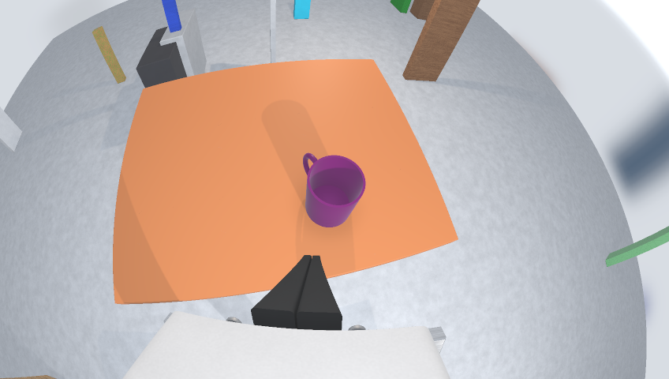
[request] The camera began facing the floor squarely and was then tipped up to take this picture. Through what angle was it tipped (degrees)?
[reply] 27
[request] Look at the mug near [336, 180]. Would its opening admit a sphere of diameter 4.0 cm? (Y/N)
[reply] Y
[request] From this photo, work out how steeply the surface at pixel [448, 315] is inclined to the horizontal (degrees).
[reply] 0
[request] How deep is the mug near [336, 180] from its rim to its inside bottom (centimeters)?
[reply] 10.0
